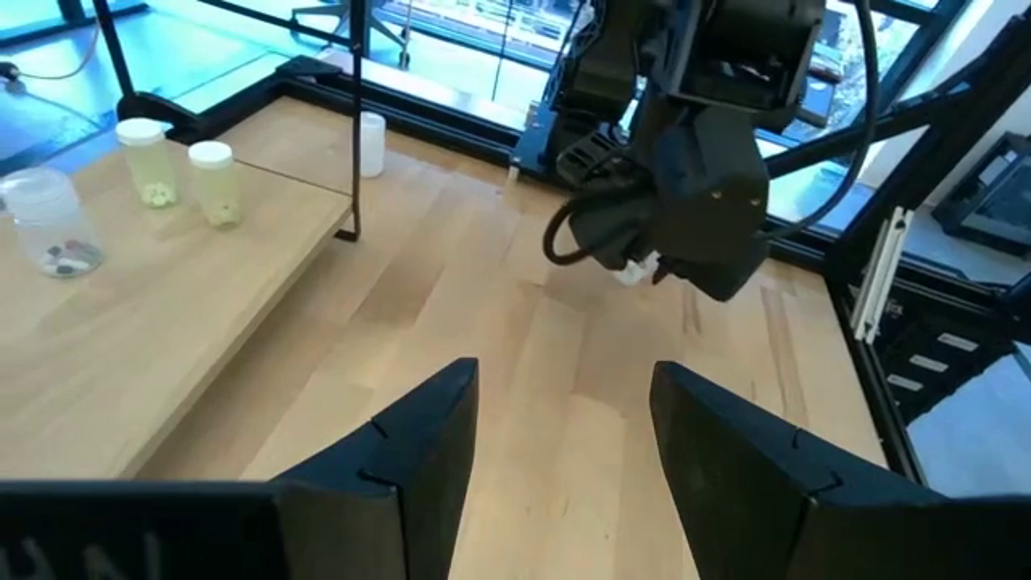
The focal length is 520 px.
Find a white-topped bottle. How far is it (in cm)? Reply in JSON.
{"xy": [216, 187], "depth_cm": 37.0}
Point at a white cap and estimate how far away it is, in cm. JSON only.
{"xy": [210, 153], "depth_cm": 35.6}
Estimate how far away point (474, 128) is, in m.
0.685
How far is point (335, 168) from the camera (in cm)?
55.8
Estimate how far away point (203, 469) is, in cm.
31.2
